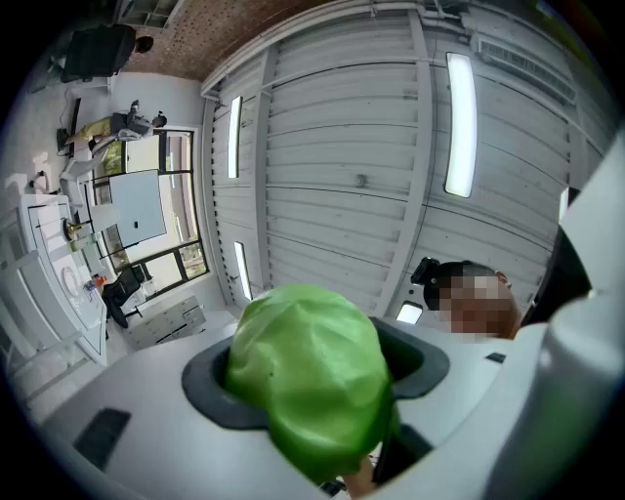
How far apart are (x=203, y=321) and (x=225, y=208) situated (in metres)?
2.899

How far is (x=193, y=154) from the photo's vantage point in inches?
96.08

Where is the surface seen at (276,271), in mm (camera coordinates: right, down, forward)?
(-660, 396, 2559)

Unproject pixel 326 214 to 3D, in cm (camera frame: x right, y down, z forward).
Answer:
(15.1, -42.6, 173.9)

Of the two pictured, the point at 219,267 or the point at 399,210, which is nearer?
the point at 399,210

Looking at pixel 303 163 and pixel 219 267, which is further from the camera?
pixel 219 267

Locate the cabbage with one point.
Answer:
[311,380]

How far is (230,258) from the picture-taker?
3316mm

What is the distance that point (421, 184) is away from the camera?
3.531 ft

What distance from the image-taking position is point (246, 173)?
2.178 meters

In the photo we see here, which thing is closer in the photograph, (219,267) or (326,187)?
(326,187)

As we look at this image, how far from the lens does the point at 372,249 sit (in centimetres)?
160.4

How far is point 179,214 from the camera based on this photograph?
2709mm

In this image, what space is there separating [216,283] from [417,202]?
475.4 cm

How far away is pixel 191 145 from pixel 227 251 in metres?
2.674

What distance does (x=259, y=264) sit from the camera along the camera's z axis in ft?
7.899

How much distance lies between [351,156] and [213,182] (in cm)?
306.6

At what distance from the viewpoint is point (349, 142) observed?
1326 millimetres
